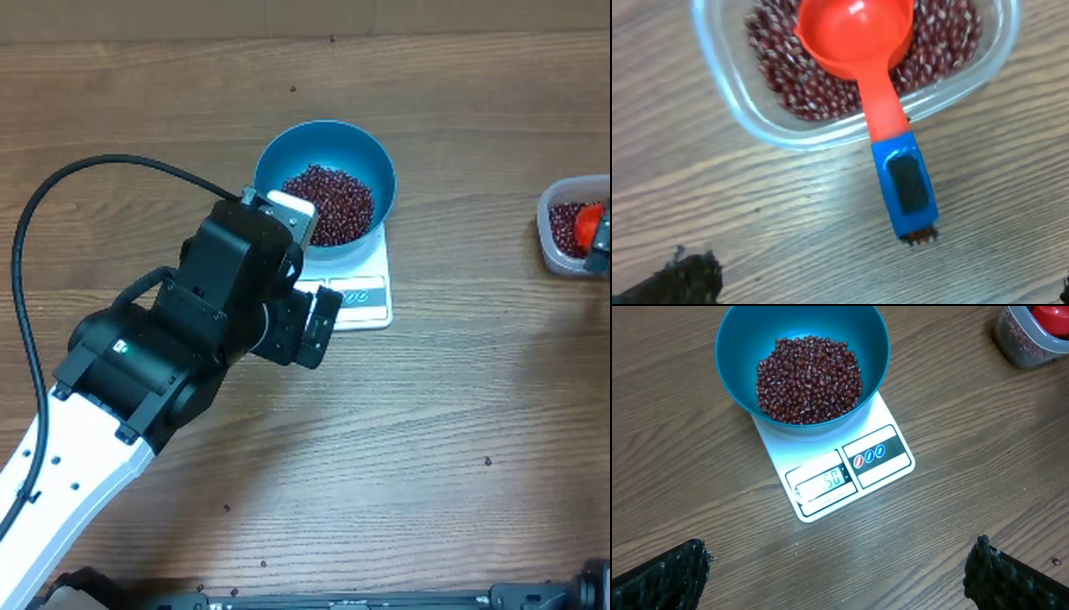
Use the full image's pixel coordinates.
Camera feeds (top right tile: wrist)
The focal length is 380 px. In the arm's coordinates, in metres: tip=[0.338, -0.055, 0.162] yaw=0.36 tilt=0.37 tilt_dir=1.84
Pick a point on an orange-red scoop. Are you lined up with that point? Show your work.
Orange-red scoop: pixel (858, 14)
Where the gripper would land: (890, 205)
Offset right in the picture ≈ -0.018 m
Offset up in the picture ≈ 0.102 m
Picture right, in the arm's axes = (cos(yaw), sin(yaw)) = (cos(0.36), sin(0.36)) = (0.936, 0.352)
Picture up, in the arm's axes = (-sin(yaw), cos(yaw)) = (-0.352, 0.936)
Move = offset right × picture right + offset up × picture up = -0.018 × (0.936, 0.352) + 0.102 × (-0.352, 0.936) = (-0.053, 0.089) m
Goal = tip + move = (0.338, -0.055) + (-0.053, 0.089) = (0.285, 0.034) m
Length of the move = √((-0.053)² + 0.089²) = 0.104 m
Lined up (within 0.02 m)? 0.104 ≥ 0.02, so no
